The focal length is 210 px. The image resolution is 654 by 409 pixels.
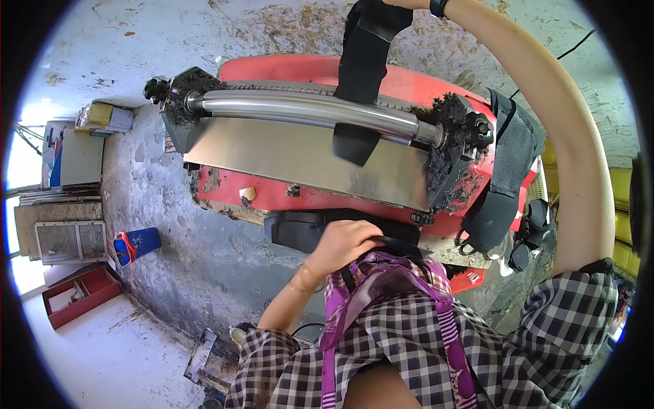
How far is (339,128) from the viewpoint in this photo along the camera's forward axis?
32.6 cm

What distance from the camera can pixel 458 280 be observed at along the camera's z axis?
1121mm

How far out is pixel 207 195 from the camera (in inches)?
22.73

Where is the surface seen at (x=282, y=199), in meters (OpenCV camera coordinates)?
(-0.122, -0.012, 0.551)

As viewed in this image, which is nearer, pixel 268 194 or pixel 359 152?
pixel 359 152

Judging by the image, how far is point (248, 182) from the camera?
0.553 meters

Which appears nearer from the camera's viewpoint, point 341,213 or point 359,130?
point 359,130

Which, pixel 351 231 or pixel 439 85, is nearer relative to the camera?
pixel 351 231

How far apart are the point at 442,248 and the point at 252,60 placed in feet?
2.599

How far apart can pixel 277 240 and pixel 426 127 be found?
445 millimetres

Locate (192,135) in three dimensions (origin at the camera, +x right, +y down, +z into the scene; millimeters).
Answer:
(-296, -150, 373)

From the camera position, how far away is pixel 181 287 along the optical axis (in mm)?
1456

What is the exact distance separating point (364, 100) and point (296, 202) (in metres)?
0.319

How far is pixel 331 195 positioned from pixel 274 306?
30.2 cm

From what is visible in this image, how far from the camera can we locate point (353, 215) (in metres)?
0.509

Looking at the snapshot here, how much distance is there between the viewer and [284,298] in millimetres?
338

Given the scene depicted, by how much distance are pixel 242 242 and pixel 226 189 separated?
89.5cm

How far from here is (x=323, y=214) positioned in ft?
1.671

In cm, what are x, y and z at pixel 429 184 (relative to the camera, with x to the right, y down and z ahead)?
(17.2, -3.3, 32.4)

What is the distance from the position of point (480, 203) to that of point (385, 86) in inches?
15.01

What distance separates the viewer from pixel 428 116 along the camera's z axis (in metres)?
0.335
